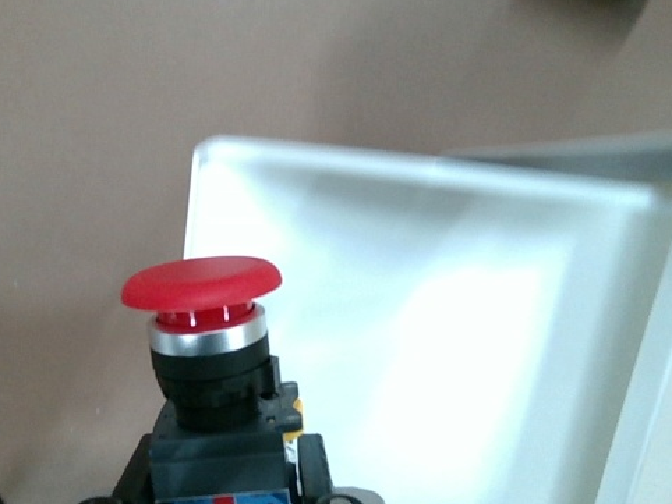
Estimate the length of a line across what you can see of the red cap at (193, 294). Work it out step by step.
Physical span ~ 4.0 cm
Opposite edges: (123, 301), (276, 287)
Span in pixels = sqrt((276 - 123)**2 + (301 - 287)**2) = 154 px
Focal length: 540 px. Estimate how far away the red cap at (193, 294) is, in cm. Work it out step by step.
Distance from the camera = focal length * physical span / span in pixels = 540 * 4.0 / 154 = 14.0 cm
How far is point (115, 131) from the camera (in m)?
0.36
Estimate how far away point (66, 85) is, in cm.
35.0
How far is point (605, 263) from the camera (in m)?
0.29
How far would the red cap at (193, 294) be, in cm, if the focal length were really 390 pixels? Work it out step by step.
Distance from the camera = focal length * physical span / span in pixels = 390 * 4.0 / 154 = 10.1 cm
